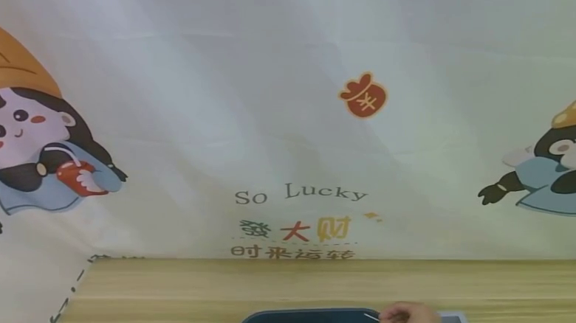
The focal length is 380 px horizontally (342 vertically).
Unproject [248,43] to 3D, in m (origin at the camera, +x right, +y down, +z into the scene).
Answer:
(-0.042, -0.141, 0.416)

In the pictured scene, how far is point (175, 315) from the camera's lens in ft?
2.122

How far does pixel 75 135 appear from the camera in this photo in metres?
0.546

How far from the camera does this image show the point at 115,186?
2.023ft

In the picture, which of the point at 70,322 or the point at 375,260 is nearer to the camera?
the point at 70,322

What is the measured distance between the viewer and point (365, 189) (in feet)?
1.986

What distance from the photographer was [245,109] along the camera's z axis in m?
0.484

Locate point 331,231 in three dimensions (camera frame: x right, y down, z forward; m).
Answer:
(0.079, 0.141, 0.687)

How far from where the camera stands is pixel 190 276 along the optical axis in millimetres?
737

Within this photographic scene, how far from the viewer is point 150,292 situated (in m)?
0.696

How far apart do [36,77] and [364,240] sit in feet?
1.937

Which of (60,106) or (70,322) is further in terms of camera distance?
(70,322)

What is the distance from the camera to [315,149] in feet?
1.764

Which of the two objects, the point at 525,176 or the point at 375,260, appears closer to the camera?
the point at 525,176

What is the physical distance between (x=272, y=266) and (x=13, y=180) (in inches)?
18.55

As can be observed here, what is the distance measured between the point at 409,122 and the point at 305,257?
1.344 ft

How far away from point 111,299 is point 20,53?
478 millimetres

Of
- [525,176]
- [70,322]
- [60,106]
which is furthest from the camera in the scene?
[70,322]

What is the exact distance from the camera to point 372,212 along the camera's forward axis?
0.652 m

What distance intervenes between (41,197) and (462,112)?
2.043 feet

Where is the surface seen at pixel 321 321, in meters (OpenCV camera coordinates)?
(0.056, 0.295, 0.620)

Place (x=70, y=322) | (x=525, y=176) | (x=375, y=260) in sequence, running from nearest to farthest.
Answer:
(x=525, y=176) → (x=70, y=322) → (x=375, y=260)

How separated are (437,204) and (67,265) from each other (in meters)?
0.669
